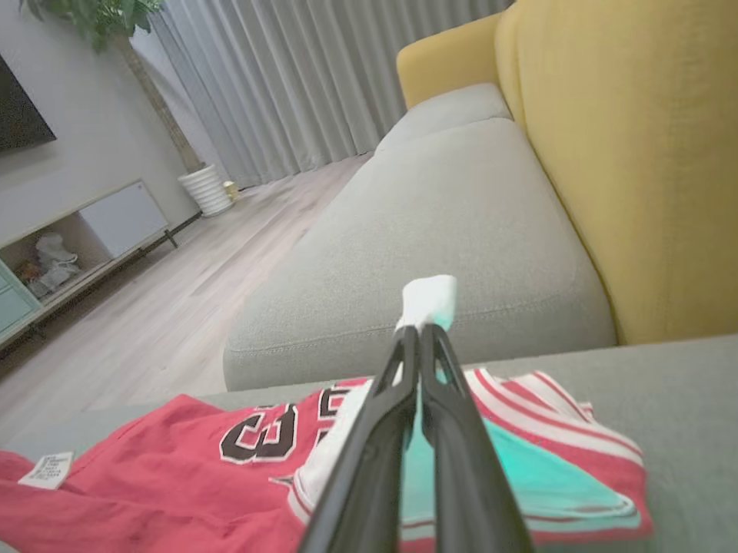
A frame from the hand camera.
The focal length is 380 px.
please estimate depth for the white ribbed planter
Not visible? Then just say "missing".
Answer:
about 3.45 m
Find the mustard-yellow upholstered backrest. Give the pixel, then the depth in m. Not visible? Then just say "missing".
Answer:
693,153, 0.27 m
